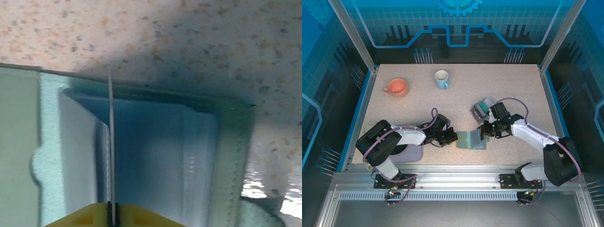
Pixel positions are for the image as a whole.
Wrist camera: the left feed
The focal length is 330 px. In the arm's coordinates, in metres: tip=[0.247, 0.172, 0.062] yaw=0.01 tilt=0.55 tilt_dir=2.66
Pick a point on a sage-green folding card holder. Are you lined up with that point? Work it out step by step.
Sage-green folding card holder: at (2, 148)
Spot straight below the gripper: (169, 163)
Offset right in the picture: about -0.101 m
Offset up in the picture: about -0.011 m (as if seen from straight overhead; perspective puts the point's pixel above the landing spot)
Picture right, in the arm's axes = (cos(yaw), sin(yaw)) = (cos(0.01), sin(0.01)) = (1.000, 0.010)
Picture up, in the arm's axes = (-sin(yaw), cos(yaw)) = (-0.010, 1.000)
Move = offset right * picture right + offset up * picture up = -0.101 * (1.000, 0.010) + (-0.011) * (-0.010, 1.000) = (-0.101, -0.012) m
Target = tip + move = (0.247, 0.172) + (-0.101, -0.012) = (0.146, 0.160) m
Distance to move = sqrt((-0.101)^2 + (-0.012)^2) = 0.102 m
Lined up (within 0.02 m)? 0.102 >= 0.02, so no
